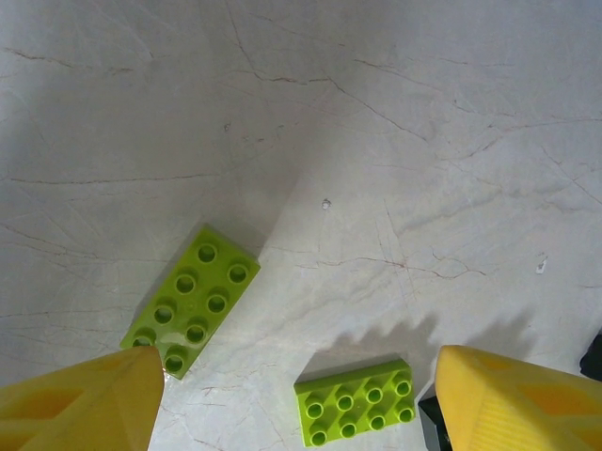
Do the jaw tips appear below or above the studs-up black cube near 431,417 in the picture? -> The jaw tips appear above the studs-up black cube near 431,417 in the picture.
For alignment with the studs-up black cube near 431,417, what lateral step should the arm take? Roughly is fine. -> I'd say 7 cm right.
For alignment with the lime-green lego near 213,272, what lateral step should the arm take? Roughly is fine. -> I'd say 4 cm left.
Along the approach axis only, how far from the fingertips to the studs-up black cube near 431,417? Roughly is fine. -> Approx. 7 cm.
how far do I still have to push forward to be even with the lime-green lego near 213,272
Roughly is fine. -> Close to 7 cm.
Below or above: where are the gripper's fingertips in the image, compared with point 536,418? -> In the image, the gripper's fingertips are above point 536,418.
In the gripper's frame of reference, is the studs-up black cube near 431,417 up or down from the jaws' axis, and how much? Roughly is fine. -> It's 11 cm down in the gripper's frame.
